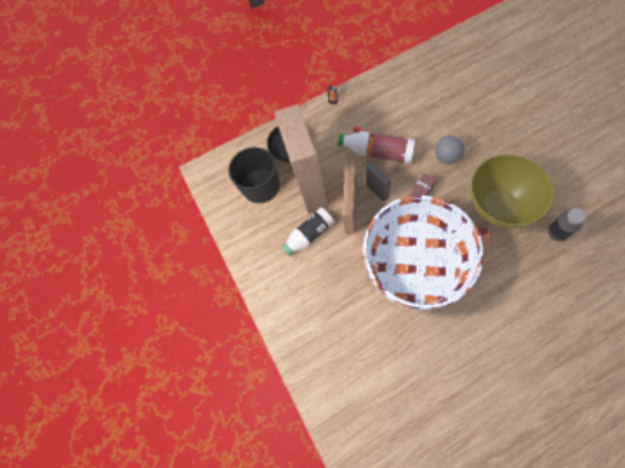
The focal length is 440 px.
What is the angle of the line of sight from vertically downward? 22°.
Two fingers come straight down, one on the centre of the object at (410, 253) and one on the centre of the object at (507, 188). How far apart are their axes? 23.8 cm.
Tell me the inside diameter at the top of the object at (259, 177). 10.0 cm.
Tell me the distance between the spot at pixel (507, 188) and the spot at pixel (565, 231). 16.1 cm.
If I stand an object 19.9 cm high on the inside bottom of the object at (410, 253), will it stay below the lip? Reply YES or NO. NO.
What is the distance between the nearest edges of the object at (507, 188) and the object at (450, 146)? 5.9 cm.
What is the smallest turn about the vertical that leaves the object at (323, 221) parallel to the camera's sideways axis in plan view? 41°.
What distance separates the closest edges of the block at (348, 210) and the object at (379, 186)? 2.3 cm.
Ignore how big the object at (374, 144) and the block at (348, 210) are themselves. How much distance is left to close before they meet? 6.4 cm.
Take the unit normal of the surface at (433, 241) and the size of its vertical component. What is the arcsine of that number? 90°.
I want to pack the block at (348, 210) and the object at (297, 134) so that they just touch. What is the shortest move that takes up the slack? 4.4 cm.
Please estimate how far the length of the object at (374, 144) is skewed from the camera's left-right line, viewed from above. 15°.
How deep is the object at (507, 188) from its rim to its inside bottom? 8.1 cm.
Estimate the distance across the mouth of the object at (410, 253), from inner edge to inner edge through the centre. 22.6 cm.
